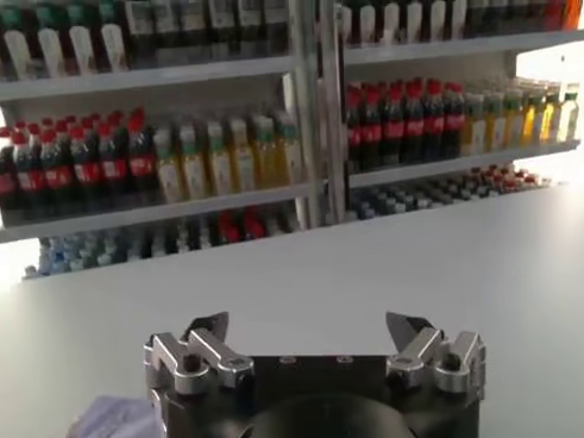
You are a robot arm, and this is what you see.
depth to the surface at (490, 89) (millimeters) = 1334
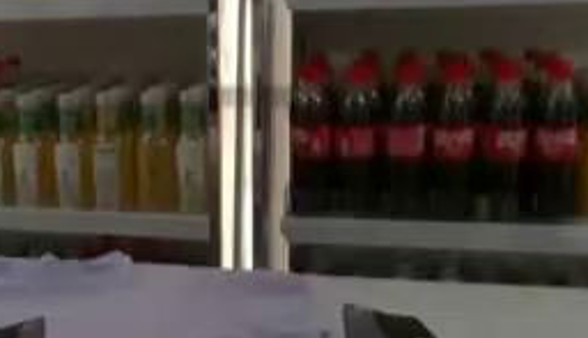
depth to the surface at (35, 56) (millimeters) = 876
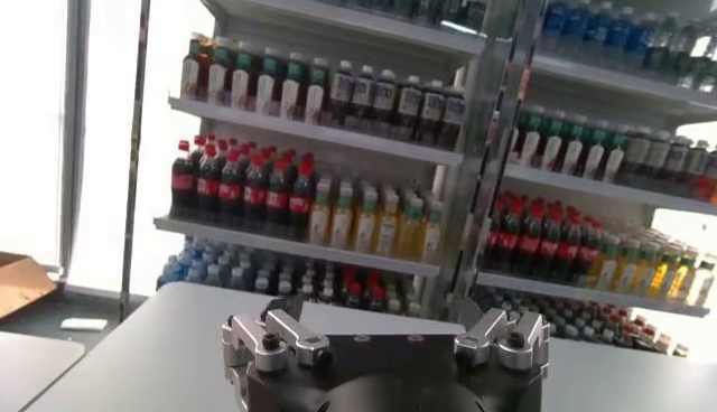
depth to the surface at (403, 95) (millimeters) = 1118
